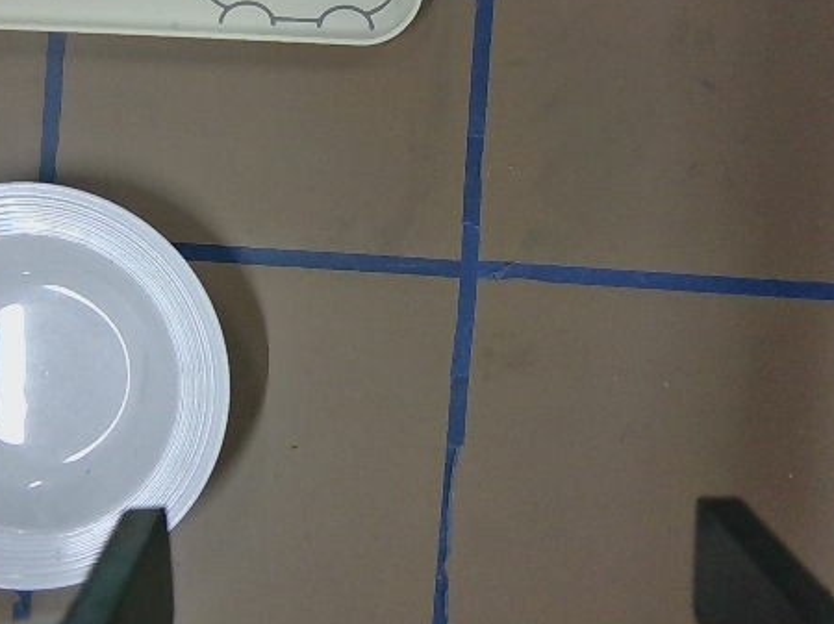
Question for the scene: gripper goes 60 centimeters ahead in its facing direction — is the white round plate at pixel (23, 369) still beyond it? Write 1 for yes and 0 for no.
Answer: 0
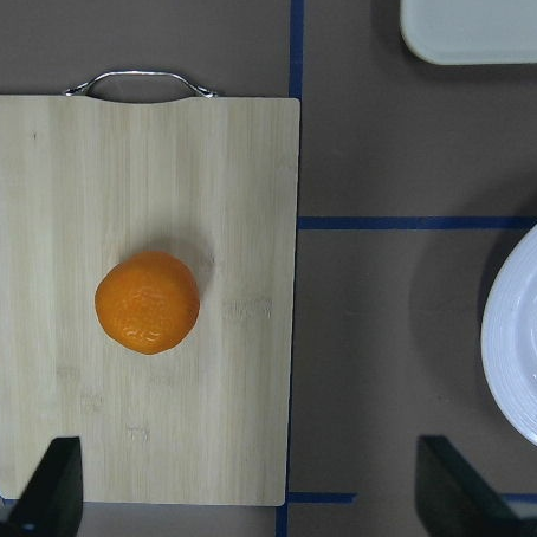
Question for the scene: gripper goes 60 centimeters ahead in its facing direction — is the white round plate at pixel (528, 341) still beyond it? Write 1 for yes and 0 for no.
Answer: 0
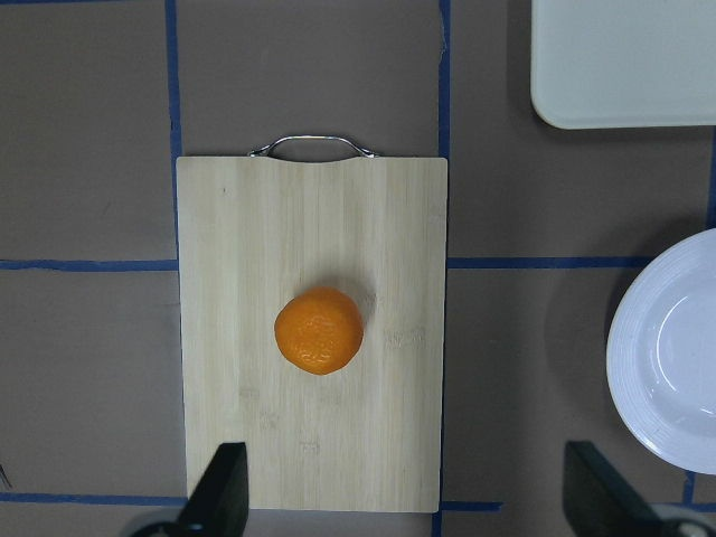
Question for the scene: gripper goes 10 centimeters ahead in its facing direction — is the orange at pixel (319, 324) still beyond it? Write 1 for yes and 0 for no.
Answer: 1
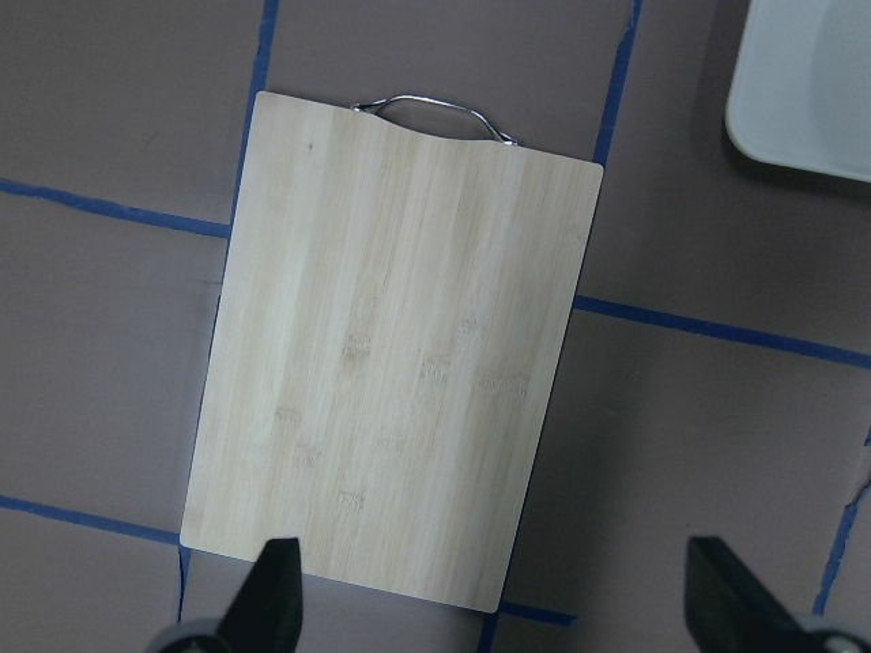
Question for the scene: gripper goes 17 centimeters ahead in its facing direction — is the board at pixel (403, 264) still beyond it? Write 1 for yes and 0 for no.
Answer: 1
